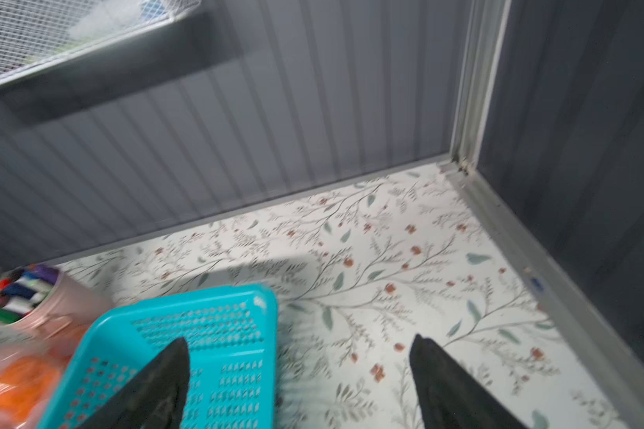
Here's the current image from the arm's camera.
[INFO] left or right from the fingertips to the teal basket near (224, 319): left
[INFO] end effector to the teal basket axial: 0.17 m
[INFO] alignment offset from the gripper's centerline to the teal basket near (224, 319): left 0.10 m, down 0.18 m
